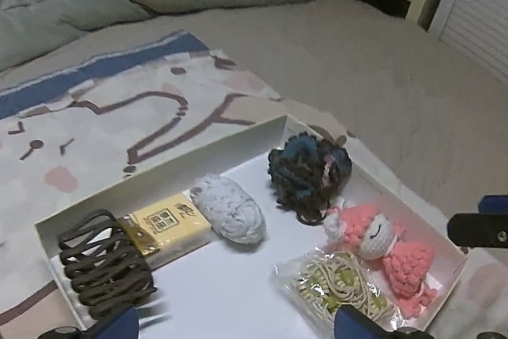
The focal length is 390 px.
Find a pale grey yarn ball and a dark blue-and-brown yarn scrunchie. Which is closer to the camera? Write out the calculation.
Pale grey yarn ball: at (232, 216), depth ≈ 35.1 cm
Dark blue-and-brown yarn scrunchie: at (310, 174), depth ≈ 38.8 cm
Compare the depths: 35.1 < 38.8
Closer to the camera: pale grey yarn ball
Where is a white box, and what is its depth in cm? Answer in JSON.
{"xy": [190, 168], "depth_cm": 40.1}
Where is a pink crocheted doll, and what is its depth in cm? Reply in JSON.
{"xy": [388, 247], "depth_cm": 35.6}
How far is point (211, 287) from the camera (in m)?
0.342
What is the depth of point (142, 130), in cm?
47.0
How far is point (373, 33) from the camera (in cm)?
85.5
